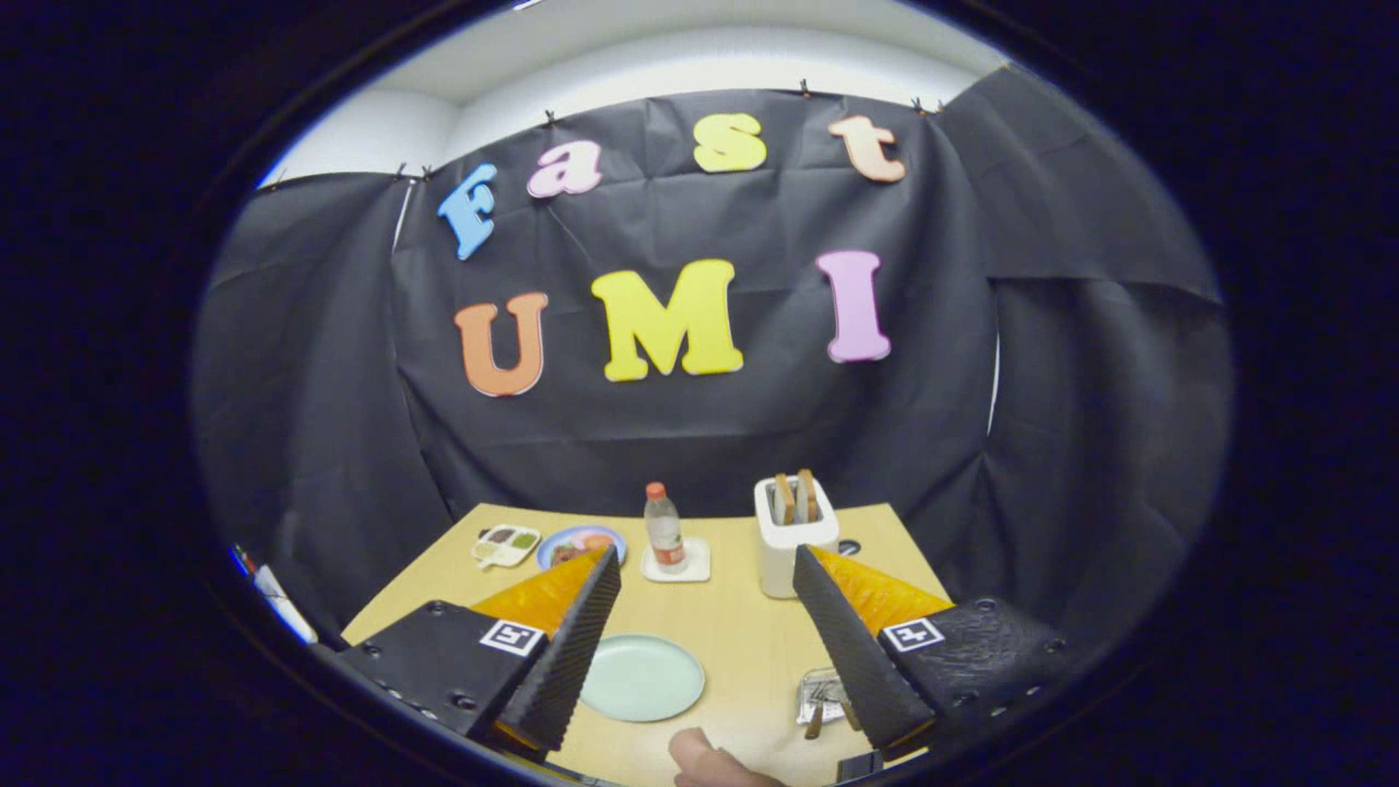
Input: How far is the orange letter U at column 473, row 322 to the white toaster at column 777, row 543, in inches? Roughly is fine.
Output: Approximately 40 inches
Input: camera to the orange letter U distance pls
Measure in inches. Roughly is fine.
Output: Approximately 33 inches
